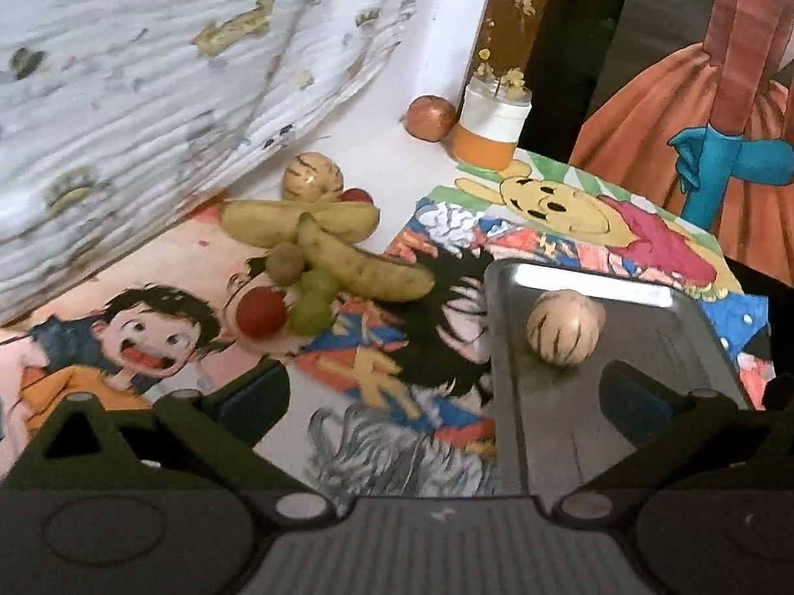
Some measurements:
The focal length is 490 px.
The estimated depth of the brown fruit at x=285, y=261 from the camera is 12.2 inches.
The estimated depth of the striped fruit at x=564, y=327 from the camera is 11.9 inches.
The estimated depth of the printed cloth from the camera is 7.6 inches.
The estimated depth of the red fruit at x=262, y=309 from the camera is 10.3 inches.
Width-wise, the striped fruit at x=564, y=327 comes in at 1.9 inches.
